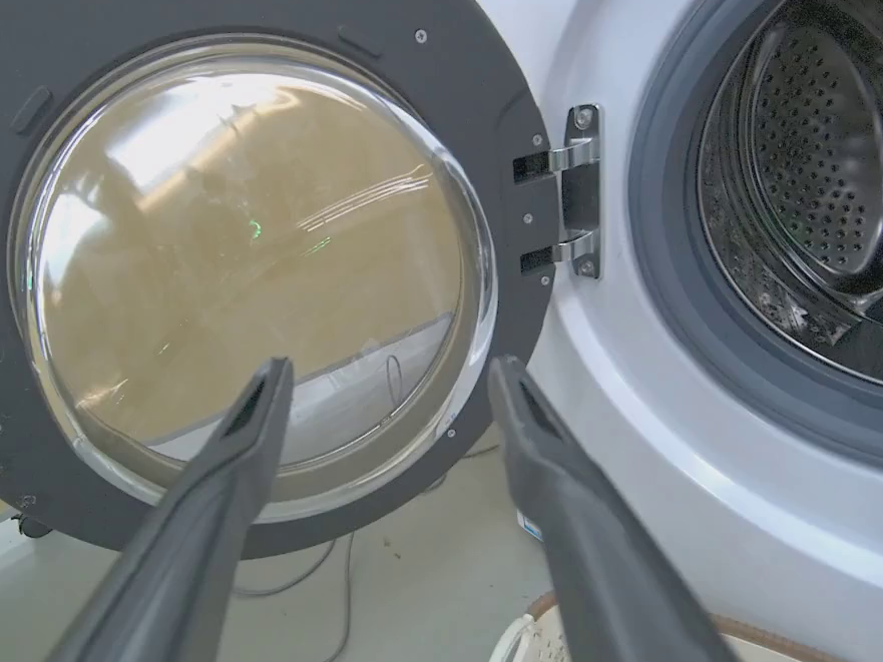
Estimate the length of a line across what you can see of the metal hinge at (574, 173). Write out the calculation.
Real size ≈ 13.7 cm
Opposite edges: (574, 107), (574, 273)
Apparent size = 273 - 107 = 166 px
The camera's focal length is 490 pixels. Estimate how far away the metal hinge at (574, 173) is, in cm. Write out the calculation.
Depth = focal length * real size / apparent size = 490 * 13.7 / 166 = 40.4 cm
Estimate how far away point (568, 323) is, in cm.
45.7
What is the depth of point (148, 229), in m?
0.29
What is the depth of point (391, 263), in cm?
33.6
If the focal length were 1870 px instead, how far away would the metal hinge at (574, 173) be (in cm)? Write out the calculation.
Depth = focal length * real size / apparent size = 1870 * 13.7 / 166 = 154.3 cm
